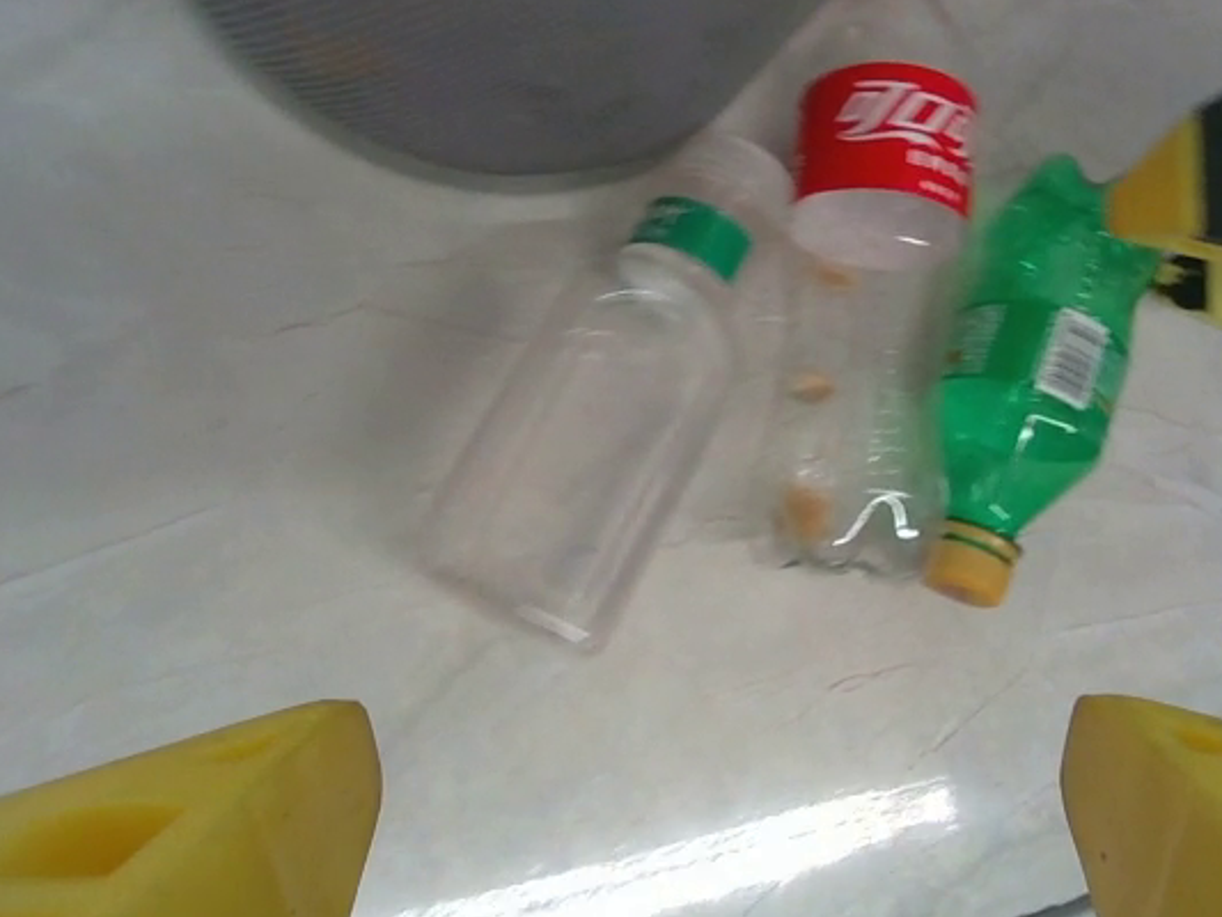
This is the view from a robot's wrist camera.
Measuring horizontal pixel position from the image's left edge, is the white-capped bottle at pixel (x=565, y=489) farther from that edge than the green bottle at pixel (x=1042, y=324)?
No
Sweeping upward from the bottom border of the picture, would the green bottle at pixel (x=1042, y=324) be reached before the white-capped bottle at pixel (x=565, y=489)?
No
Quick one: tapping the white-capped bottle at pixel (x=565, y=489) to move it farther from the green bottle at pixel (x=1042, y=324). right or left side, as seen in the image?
Right
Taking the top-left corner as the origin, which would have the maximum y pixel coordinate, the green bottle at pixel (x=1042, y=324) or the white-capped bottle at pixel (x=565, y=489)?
The white-capped bottle
